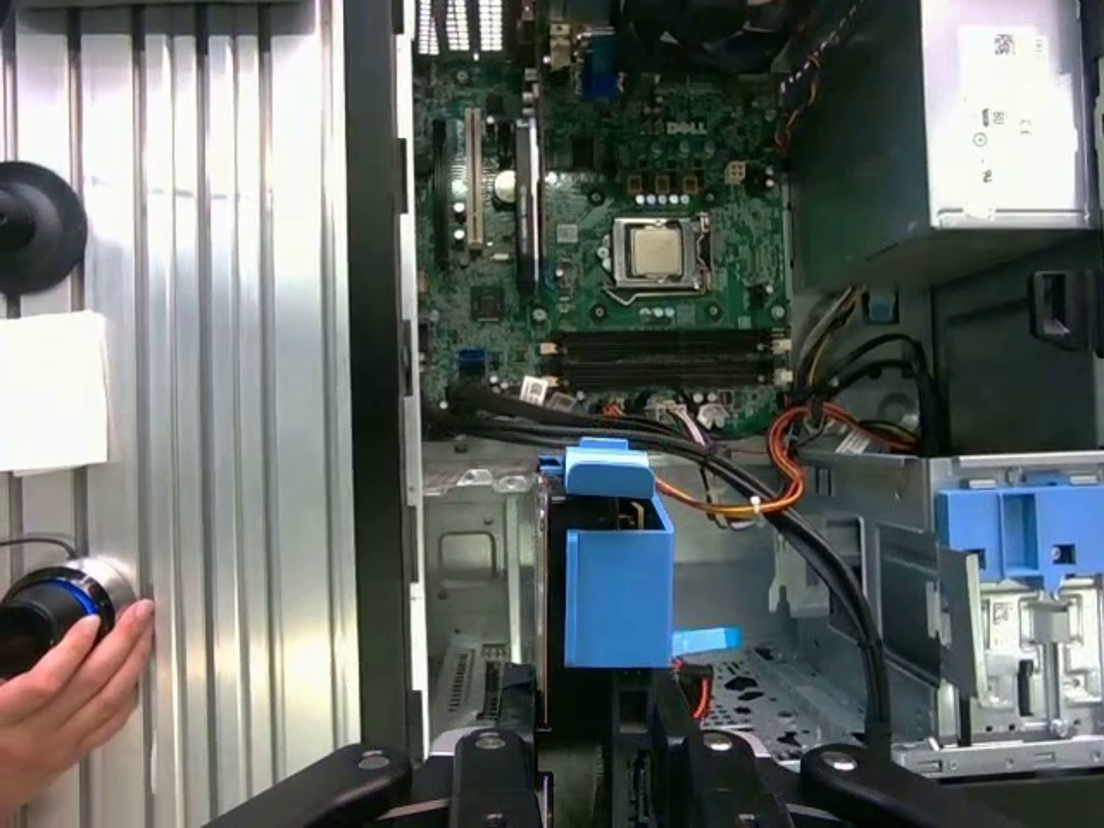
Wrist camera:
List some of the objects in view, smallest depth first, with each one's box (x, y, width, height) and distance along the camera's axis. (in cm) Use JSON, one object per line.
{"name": "blue drive bracket", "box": [564, 438, 110, 231], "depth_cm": 12.2}
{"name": "blue drive bracket", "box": [935, 478, 169, 114], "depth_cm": 29.6}
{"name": "white paper", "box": [959, 26, 119, 195], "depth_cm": 31.2}
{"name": "black round object", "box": [0, 162, 88, 135], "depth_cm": 42.1}
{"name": "white paper", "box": [0, 312, 109, 162], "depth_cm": 42.4}
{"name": "green motherboard", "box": [414, 55, 376, 381], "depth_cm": 43.6}
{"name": "black cable bundle", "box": [794, 333, 150, 124], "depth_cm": 45.8}

